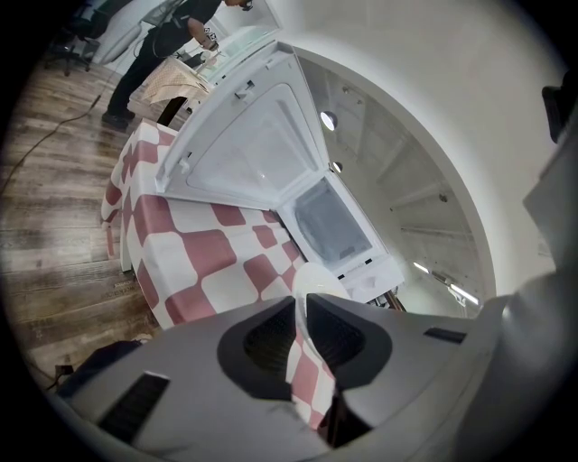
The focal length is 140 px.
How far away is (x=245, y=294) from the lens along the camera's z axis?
0.207 metres

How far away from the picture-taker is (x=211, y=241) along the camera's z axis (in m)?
0.209

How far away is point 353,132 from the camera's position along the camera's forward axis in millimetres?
3158

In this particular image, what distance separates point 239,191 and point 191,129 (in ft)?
0.572

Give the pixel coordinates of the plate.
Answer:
(312, 283)

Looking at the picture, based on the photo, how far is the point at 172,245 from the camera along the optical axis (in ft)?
0.475

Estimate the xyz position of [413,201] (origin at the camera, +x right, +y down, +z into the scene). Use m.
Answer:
(3.111, -0.744, 2.936)

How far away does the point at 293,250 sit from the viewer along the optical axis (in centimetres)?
46.4

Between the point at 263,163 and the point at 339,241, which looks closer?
the point at 263,163

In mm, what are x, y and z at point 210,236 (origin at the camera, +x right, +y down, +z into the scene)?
(-146, 13, 213)

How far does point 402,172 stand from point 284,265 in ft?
12.425

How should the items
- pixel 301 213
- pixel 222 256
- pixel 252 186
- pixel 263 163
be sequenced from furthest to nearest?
1. pixel 301 213
2. pixel 252 186
3. pixel 263 163
4. pixel 222 256

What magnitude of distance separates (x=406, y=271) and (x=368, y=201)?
3093 millimetres

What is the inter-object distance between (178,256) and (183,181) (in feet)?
0.355

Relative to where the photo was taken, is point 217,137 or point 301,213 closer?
point 217,137

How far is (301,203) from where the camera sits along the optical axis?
26.44 inches

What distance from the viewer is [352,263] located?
0.419 metres

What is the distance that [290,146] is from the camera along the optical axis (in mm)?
236
